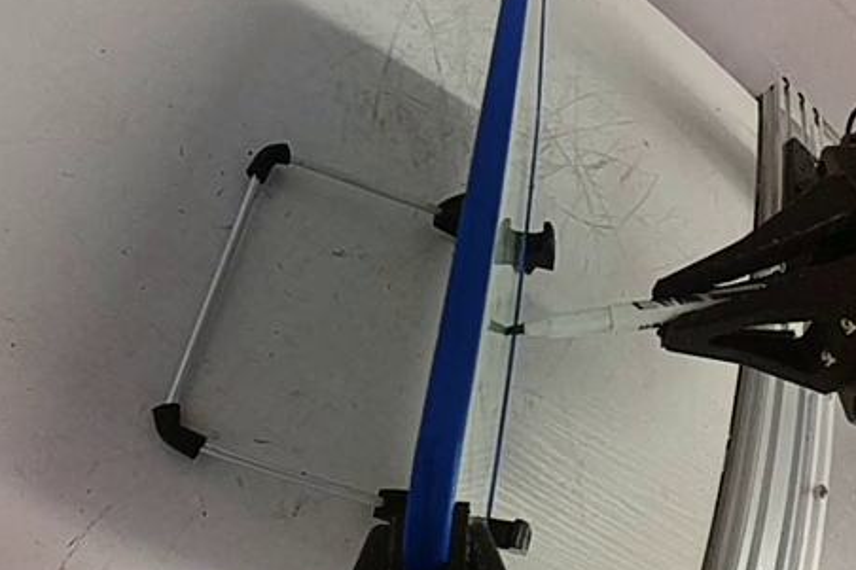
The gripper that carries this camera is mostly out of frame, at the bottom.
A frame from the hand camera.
### Does the ray from the fingers go within 1 inch of the marker? True or false?
False

### What distance is the marker from the camera at? I need it in inches.
8.1 inches

